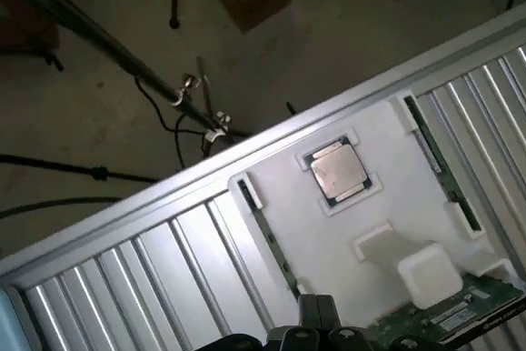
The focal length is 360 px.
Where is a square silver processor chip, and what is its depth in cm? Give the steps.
Position in the image: (338, 169)
Endpoints: (326, 146), (351, 196)
Apparent size = √((351 - 326)² + (196 - 146)²) = 56 px
Physical size ≈ 5.1 cm
Distance = focal length × physical size / apparent size = 360 × 5.1 / 56 = 32.8 cm
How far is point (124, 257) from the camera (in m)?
0.340
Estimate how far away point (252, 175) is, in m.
0.340
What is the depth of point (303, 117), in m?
0.350
